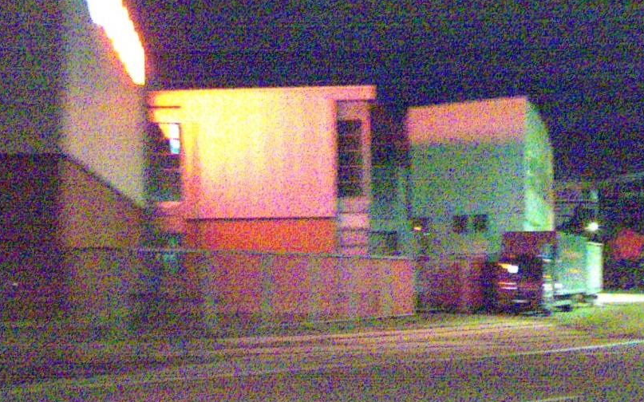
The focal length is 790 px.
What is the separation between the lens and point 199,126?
34195mm

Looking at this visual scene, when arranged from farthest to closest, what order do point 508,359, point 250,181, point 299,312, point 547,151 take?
point 547,151, point 250,181, point 299,312, point 508,359

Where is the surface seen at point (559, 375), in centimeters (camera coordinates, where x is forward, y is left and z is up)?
(1154, -340, -242)

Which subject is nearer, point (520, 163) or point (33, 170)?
point (33, 170)

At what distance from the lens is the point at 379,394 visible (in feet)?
30.0

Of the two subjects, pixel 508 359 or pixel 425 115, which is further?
pixel 425 115

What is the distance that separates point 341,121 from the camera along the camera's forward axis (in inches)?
1589

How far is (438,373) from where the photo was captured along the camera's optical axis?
1115 centimetres

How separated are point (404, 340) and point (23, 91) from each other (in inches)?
424

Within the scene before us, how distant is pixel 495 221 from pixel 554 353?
106ft

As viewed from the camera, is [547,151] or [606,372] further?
[547,151]

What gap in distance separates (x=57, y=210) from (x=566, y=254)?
2869cm

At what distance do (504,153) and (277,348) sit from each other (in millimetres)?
34352

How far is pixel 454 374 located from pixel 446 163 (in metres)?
37.1

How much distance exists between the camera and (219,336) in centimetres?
1765

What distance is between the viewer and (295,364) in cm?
1176

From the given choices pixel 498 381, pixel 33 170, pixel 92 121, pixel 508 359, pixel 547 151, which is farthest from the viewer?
pixel 547 151

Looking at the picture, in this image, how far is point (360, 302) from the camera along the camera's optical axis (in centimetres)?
2780

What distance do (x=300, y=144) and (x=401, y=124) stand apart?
58.7 ft

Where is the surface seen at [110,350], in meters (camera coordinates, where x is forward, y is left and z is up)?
(11.38, 3.17, -2.14)

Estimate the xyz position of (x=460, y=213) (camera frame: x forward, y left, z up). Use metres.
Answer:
(47.17, -7.96, -0.76)

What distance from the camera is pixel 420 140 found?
158ft

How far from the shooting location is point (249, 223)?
34.1m
